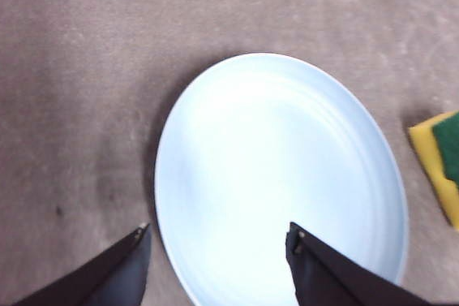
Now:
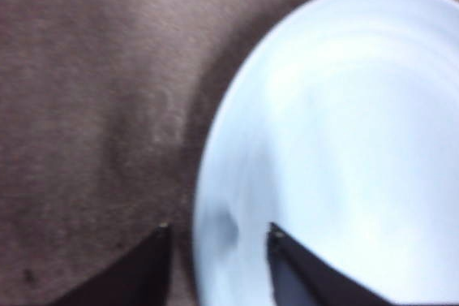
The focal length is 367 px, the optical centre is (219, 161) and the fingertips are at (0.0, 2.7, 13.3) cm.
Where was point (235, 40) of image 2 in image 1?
[179, 84]
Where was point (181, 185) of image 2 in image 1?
[148, 164]
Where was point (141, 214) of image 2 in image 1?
[124, 179]
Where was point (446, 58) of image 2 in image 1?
[312, 99]
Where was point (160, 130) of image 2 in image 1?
[135, 132]
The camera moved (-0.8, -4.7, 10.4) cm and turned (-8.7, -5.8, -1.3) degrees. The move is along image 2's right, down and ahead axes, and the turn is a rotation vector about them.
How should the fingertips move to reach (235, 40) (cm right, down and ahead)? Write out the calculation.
Match in image 1: (179, 84)
Lens distortion: small, but there's too little parallax to triangulate reliably
Depth: about 16.7 cm
Right of the camera = (x - centre x) * depth / focal length = (235 - 219) * 16.7 / 367 = 0.7 cm
Down from the camera = (y - centre y) * depth / focal length = (40 - 161) * 16.7 / 367 = -5.5 cm
From the fingertips = (right, down, depth) - fingertips = (0.7, -5.5, 16.7) - (0.0, 2.7, 13.3) = (0.7, -8.2, 3.4) cm
Between the fingers? no
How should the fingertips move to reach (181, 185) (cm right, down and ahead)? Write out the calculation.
Match in image 1: (148, 164)
Lens distortion: small
With the camera's turn undone = (148, 164) rotated by (8.7, 5.8, 1.3) degrees = (186, 107)
Shift in y = 107 - 185 = -78 px
Pixels from centre = 107 - 161 = -54 px
Depth = (focal length * move down - pixels from centre * move ahead) / shift = (367 * (-4.7) - (-54) * 10.4) / (-78) = (-1724.9 - (-561.6)) / (-78) = -1163.3 / (-78) = 14.9 cm
Right of the camera = (x - centre x) * depth / focal length = (181 - 219) * 14.9 / 367 = -1.5 cm
Down from the camera = (y - centre y) * depth / focal length = (185 - 161) * 14.9 / 367 = 1.0 cm
From the fingertips = (right, down, depth) - fingertips = (-1.5, 1.0, 14.9) - (0.0, 2.7, 13.3) = (-1.5, -1.7, 1.6) cm
Between the fingers? no
